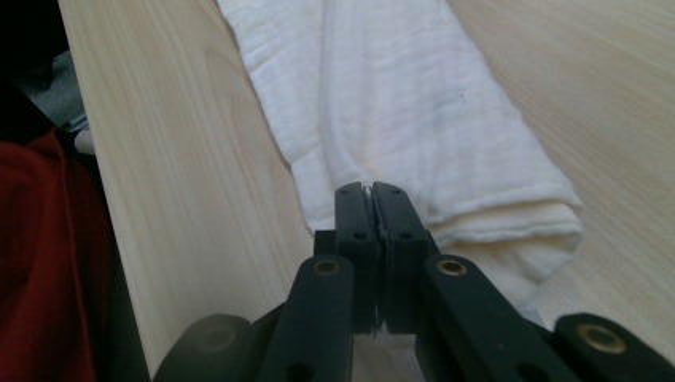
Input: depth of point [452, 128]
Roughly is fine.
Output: Around 4 inches.
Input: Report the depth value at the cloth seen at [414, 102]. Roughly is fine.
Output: It's 5 inches away.
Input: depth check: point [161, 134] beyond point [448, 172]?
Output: Yep.
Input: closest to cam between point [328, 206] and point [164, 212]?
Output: Point [328, 206] is closer to the camera.
